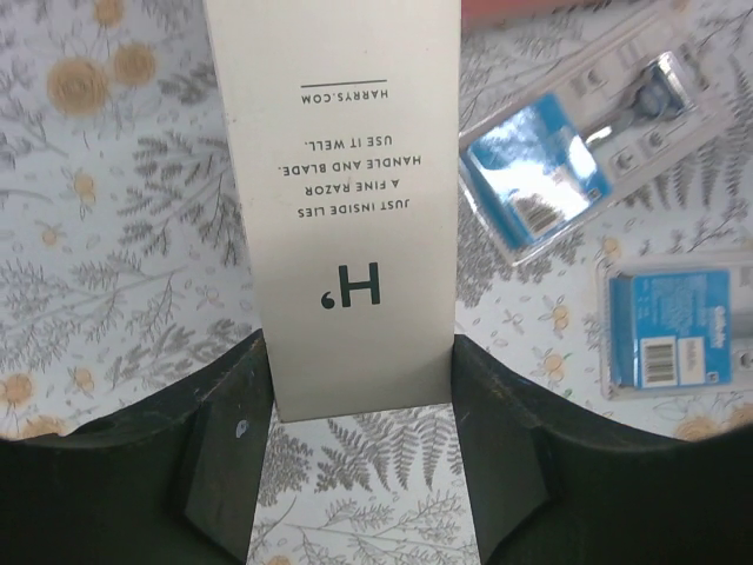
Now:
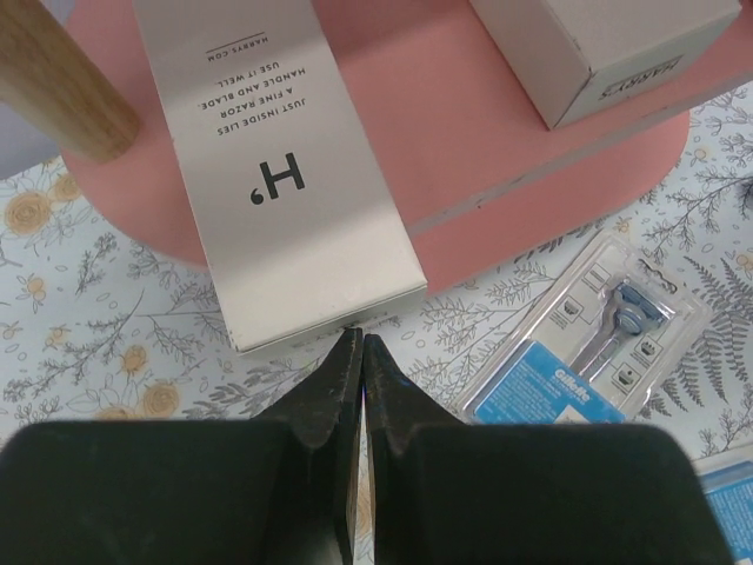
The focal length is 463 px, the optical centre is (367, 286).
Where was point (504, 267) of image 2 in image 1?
[539, 15]
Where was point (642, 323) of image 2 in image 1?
[664, 108]
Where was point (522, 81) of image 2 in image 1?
out of view
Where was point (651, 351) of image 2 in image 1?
[657, 143]
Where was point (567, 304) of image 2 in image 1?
[593, 72]
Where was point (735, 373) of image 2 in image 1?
[728, 186]
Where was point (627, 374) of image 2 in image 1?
[626, 160]
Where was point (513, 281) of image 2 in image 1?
[545, 33]
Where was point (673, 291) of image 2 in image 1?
[704, 88]
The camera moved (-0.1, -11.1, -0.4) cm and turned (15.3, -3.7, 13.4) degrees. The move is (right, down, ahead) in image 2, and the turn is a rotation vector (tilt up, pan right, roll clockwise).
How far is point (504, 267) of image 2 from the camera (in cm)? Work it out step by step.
Match in image 1: (539, 15)
Lens distortion: small
Corrected for the turn = (539, 15) rotated by (-15.3, 3.7, -13.4) degrees = (503, 126)
Parallax in y = 126 - 267 = -141 px
Pixels from centre = 126 - 286 = -160 px
Depth = (focal length · move down - pixels from centre · move ahead) / parallax = (463 · (-11.1) - (-160) · (-0.4)) / (-141) = (-5139.3 - 64) / (-141) = -5203.3 / (-141) = 36.9 cm
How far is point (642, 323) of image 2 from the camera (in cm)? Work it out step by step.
Match in image 1: (664, 108)
Lens distortion: small
Corrected for the turn = (664, 108) rotated by (-15.3, 3.7, -13.4) degrees = (647, 171)
Parallax in y = 171 - 323 = -152 px
Pixels from centre = 171 - 286 = -115 px
Depth = (focal length · move down - pixels from centre · move ahead) / parallax = (463 · (-11.1) - (-115) · (-0.4)) / (-152) = (-5139.3 - 46) / (-152) = -5185.3 / (-152) = 34.1 cm
